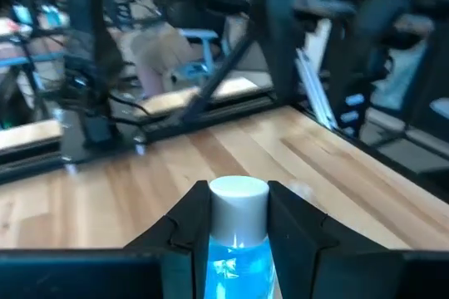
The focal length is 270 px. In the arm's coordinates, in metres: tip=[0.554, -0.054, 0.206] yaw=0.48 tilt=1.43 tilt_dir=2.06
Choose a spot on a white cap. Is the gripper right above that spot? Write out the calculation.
White cap: pixel (239, 198)
Going straight down, the gripper lands at: (236, 198)
Offset right in the image ~ 0.001 m
Offset up in the image ~ -0.018 m
Image right, in the arm's axes = (cos(yaw), sin(yaw)) = (cos(0.48), sin(0.48)) = (0.887, 0.462)
Image up, in the arm's axes = (-sin(yaw), cos(yaw)) = (-0.462, 0.887)
Move = offset right * image right + offset up * image up = 0.001 * (0.887, 0.462) + (-0.018) * (-0.462, 0.887) = (0.009, -0.016) m
New position = tip + move = (0.554, -0.054) + (0.009, -0.016) = (0.563, -0.070) m
Length of the move = sqrt(0.009**2 + (-0.016)**2) = 0.018 m
Lined up (within 0.02 m)? 0.018 < 0.02, so yes
